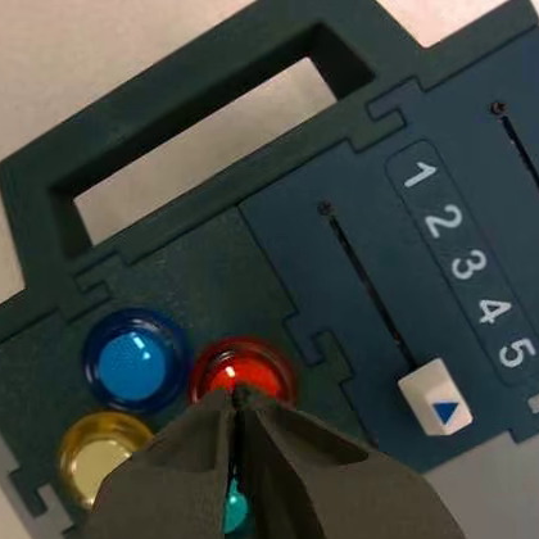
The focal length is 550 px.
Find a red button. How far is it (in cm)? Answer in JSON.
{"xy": [239, 359], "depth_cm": 15.8}
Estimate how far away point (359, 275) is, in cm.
15.9
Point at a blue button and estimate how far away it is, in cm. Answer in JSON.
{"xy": [134, 356], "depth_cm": 15.8}
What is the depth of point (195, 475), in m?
0.085
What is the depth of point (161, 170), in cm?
24.9
